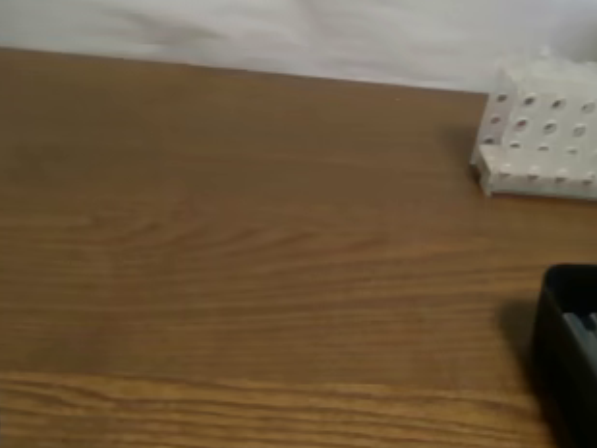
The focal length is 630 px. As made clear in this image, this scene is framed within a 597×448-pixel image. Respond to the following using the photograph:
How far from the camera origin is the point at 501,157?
47.2cm

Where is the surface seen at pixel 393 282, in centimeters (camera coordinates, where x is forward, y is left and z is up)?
(37.9, -5.7, -3.5)

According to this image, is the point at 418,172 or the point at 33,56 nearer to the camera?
the point at 418,172

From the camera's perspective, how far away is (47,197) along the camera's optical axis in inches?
15.93

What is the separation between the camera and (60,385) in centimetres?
29.3

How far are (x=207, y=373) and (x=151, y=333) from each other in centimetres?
3.9

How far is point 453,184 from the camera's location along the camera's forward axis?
47.9cm

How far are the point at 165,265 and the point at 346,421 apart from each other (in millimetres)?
141

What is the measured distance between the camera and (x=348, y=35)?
0.600m

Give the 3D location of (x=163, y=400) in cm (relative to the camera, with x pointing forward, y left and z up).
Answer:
(29.3, 6.2, -8.0)

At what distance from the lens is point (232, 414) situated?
0.959ft

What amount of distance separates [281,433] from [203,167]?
0.743 ft

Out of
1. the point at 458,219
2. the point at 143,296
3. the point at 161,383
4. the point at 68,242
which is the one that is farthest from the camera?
the point at 458,219

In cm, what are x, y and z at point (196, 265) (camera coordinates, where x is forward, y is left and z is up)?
(37.1, 6.0, -2.4)

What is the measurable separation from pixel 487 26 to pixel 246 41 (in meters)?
0.237

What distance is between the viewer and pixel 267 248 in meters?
0.391

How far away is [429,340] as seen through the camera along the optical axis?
1.128ft

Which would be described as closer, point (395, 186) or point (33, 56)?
point (395, 186)

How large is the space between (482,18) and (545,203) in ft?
0.719

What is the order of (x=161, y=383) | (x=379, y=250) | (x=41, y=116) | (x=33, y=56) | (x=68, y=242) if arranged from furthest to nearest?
(x=33, y=56), (x=41, y=116), (x=379, y=250), (x=68, y=242), (x=161, y=383)

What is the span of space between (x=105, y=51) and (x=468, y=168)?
36.3 centimetres

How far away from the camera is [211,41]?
598mm

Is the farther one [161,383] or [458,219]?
[458,219]
